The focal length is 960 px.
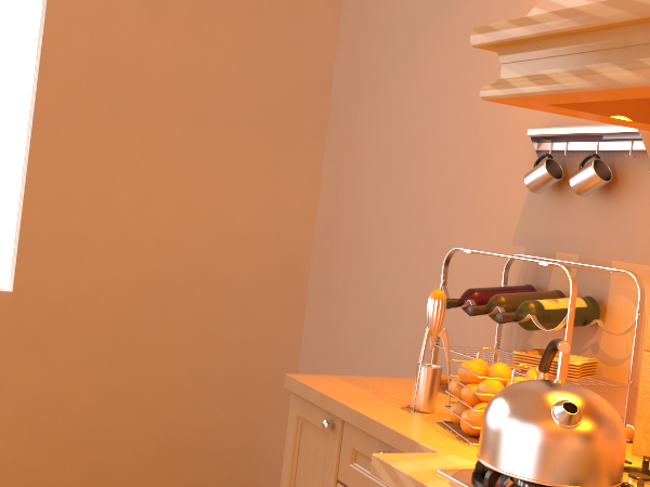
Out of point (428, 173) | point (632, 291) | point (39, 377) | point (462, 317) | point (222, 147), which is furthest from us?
point (222, 147)

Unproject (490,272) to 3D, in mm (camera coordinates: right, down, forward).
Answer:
(478, 82, 2796)

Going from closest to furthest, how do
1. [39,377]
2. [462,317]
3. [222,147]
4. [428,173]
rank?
[462,317] → [428,173] → [39,377] → [222,147]

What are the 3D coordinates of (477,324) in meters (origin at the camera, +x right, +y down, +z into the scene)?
(0.44, 0.24, 2.83)

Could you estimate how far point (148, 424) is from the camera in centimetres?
361

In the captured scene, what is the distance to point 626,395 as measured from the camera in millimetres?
2285

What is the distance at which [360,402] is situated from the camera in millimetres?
2260

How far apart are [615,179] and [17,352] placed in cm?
213

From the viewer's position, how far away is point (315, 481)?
7.79ft

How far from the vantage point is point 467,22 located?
3.01 m

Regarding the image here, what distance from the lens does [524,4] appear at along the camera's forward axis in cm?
275

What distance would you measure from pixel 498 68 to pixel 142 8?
138 cm

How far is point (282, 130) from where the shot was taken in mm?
3749

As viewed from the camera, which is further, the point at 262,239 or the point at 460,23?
the point at 262,239

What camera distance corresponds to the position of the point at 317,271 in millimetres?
3793

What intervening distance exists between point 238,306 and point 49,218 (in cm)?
80

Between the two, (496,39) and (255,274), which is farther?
(255,274)

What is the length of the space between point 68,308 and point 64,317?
3 cm

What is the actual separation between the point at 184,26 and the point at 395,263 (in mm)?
1191

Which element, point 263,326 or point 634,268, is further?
point 263,326

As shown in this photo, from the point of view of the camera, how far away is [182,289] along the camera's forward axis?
3.62 m

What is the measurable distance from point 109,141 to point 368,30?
1.05 m

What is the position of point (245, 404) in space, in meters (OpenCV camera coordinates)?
(-0.31, 0.63, 3.78)
